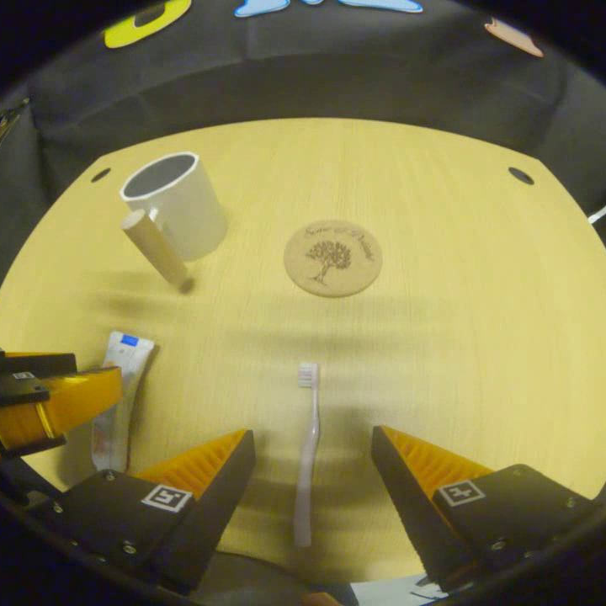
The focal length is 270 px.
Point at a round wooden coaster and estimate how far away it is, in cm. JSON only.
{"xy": [332, 251], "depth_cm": 26.0}
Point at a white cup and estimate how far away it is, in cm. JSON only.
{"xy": [167, 188], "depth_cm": 17.0}
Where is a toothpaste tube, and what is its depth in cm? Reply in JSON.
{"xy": [130, 350], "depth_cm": 19.9}
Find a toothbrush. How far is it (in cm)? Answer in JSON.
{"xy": [309, 369], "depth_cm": 20.9}
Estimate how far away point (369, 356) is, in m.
0.214
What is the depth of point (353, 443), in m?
0.182
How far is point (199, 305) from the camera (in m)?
0.239
